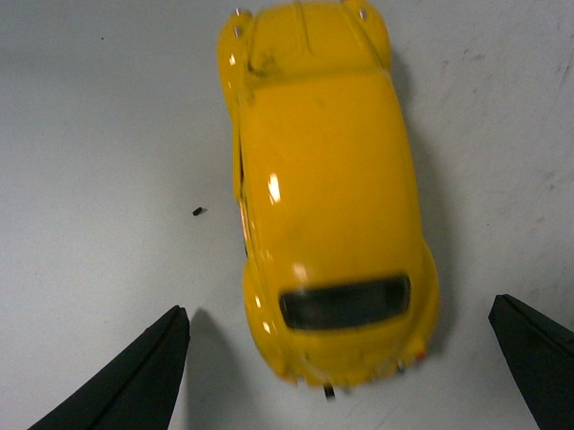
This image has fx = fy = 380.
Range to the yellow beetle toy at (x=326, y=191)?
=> From where the picture was taken, the yellow beetle toy at (x=326, y=191) is about 3.0 inches away.
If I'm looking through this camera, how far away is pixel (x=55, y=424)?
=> Measured from the camera, pixel (x=55, y=424) is 2.4 inches away.
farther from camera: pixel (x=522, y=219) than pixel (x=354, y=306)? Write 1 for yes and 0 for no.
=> 1
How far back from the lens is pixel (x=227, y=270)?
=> Pixel (x=227, y=270) is at a depth of 4.2 inches.
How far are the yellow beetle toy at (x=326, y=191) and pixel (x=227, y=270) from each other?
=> Going straight from the yellow beetle toy at (x=326, y=191) to pixel (x=227, y=270) covers 1.8 inches.
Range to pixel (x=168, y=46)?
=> The image puts pixel (x=168, y=46) at a depth of 4.9 inches.
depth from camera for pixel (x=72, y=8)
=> The image puts pixel (x=72, y=8) at a depth of 5.1 inches.
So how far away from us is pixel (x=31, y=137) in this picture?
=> The estimated depth of pixel (x=31, y=137) from the camera is 4.8 inches.
